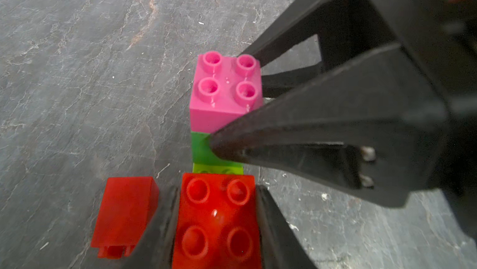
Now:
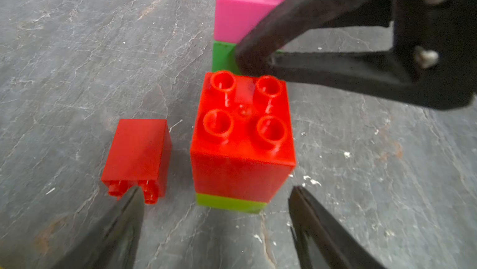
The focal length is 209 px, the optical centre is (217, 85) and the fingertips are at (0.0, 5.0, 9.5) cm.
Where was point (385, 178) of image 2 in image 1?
[358, 220]
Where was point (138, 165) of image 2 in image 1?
[125, 230]
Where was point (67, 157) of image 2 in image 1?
[59, 208]
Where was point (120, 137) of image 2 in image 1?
[108, 200]
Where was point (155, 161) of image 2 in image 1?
[142, 225]
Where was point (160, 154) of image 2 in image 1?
[146, 216]
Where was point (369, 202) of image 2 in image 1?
[341, 246]
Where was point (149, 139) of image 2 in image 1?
[136, 200]
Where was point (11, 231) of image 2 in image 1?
out of view
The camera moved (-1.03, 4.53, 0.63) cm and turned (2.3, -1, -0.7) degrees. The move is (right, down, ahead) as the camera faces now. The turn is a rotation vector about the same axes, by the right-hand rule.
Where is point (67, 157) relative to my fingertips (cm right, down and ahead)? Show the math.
Match in image 1: (59, 208)
Lens distortion: small
Without the rotation = (59, 208) rotated by (-2.3, 1, 0.7) degrees = (59, 216)
Parallax in y = 216 - 157 = 59 px
Pixels from centre = 216 - 85 = 131 px
Depth = (focal length * move down - pixels from centre * move ahead) / parallax = (209 * 4.53 - 131 * 0.63) / 59 = (946.77 - 82.53) / 59 = 864.24 / 59 = 14.6 cm
Right of the camera: about -10.5 cm
Down from the camera: about 4.7 cm
Offset = (right, down, depth) - fingertips = (-10.5, 4.7, 14.6) - (0.0, 5.0, 9.5) = (-10.5, -0.3, 5.1) cm
Between the fingers? no
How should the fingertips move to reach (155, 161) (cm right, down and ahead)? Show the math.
Match in image 1: (142, 225)
Lens distortion: small, but non-square pixels can throw off triangulation
Depth: about 12.5 cm
Right of the camera: about -3.7 cm
Down from the camera: about 4.3 cm
Offset = (right, down, depth) - fingertips = (-3.7, 4.3, 12.5) - (0.0, 5.0, 9.5) = (-3.7, -0.7, 3.0) cm
Between the fingers? no
